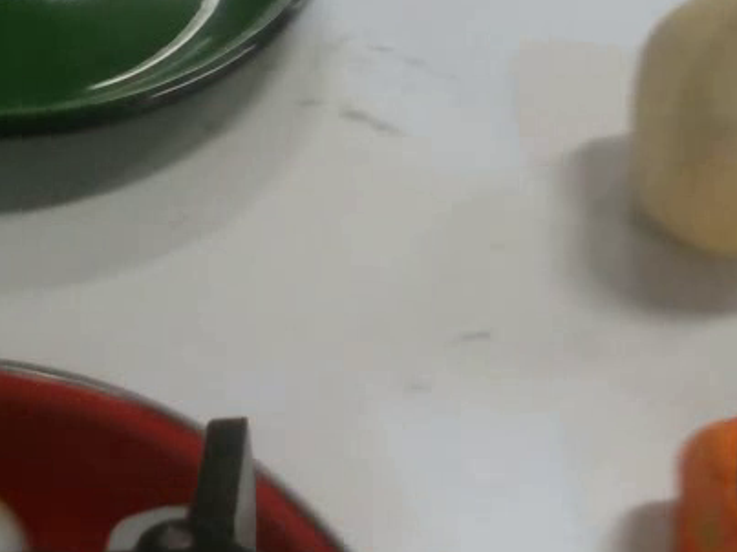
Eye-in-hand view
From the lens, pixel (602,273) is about 34.5 centimetres away.
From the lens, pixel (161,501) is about 26.0 centimetres away.
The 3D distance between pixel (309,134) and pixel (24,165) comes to 9.0 centimetres.
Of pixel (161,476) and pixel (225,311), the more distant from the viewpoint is pixel (225,311).
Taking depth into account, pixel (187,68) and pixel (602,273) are 14.0 centimetres apart.
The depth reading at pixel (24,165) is 32.8 centimetres.
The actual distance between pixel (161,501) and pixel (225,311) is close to 6.9 centimetres.
